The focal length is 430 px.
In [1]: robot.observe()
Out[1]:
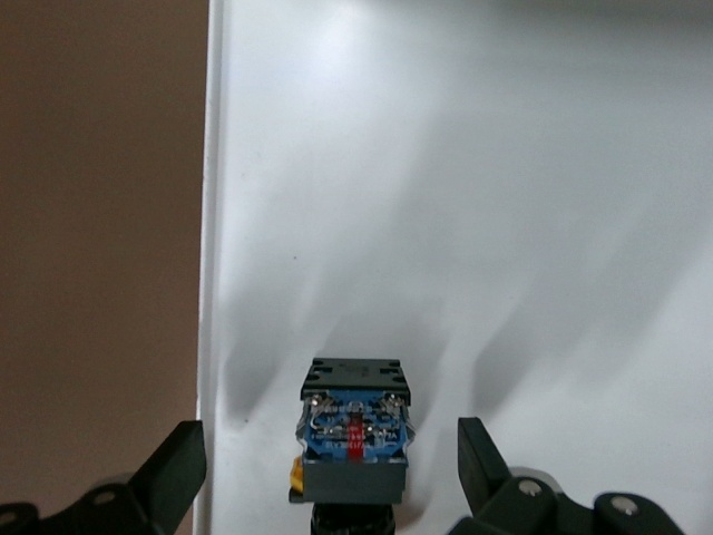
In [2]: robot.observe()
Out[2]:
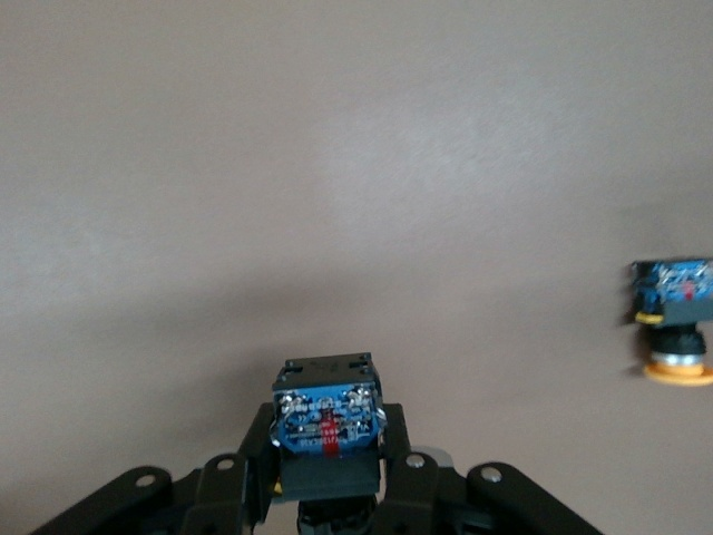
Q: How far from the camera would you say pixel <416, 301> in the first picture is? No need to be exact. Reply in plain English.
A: Pixel <416, 301> in the first picture sits 159 mm from the camera.
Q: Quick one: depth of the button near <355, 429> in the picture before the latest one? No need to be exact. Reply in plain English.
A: From where the picture was taken, the button near <355, 429> in the picture before the latest one is about 138 mm away.
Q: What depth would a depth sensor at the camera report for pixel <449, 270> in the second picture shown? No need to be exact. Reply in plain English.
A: Pixel <449, 270> in the second picture shown appears at a camera distance of 286 mm.
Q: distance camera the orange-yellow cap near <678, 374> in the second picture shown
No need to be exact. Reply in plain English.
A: The distance between the lens and the orange-yellow cap near <678, 374> in the second picture shown is 266 mm.
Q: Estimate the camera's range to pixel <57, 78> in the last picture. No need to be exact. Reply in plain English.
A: The camera's distance to pixel <57, 78> in the last picture comes out to 274 mm.
